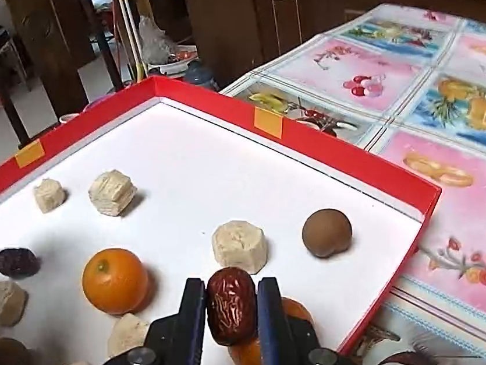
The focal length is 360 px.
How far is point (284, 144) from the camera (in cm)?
24.1
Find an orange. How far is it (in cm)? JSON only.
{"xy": [114, 282], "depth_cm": 15.5}
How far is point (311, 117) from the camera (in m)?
0.292
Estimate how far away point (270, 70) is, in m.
0.354
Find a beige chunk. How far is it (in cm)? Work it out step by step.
Position in the image: (240, 245)
Edges: (212, 238), (267, 252)
Size in pixels = sqrt((267 - 212)^2 + (252 - 238)^2) = 57 px
Physical size ≈ 2.8 cm
Distance from the camera = focal length * physical size / size in pixels = 360 * 2.8 / 57 = 17.7 cm
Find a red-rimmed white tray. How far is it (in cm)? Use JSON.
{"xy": [208, 158], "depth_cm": 25.3}
